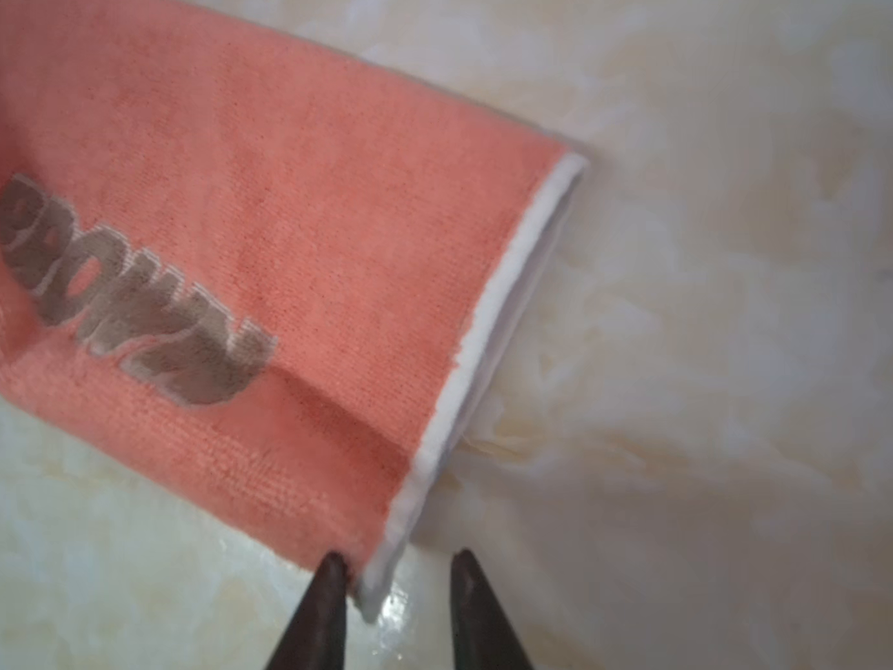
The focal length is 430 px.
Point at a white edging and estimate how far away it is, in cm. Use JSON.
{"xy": [434, 443], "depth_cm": 11.5}
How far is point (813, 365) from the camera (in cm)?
10.7
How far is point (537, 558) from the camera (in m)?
0.116
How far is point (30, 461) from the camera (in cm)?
16.6
